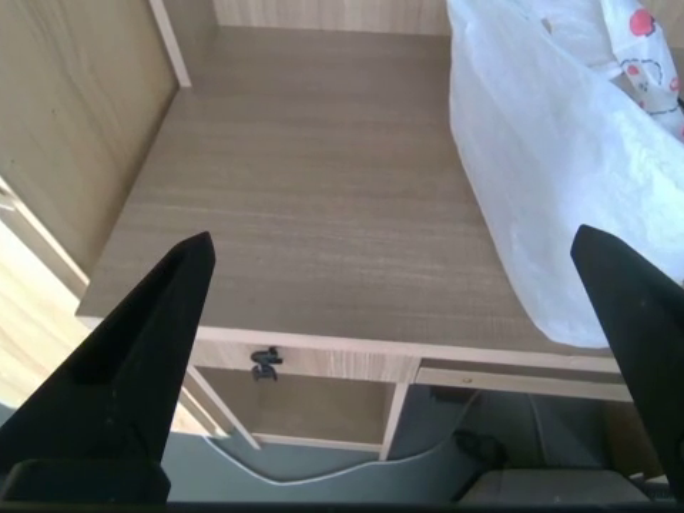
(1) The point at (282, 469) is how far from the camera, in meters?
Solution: 1.007 m
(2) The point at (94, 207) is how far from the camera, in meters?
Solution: 0.479 m
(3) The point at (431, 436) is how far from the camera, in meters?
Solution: 1.035 m
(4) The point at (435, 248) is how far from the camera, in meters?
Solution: 0.463 m
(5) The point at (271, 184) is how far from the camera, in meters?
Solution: 0.510 m
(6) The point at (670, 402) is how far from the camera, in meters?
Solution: 0.090 m
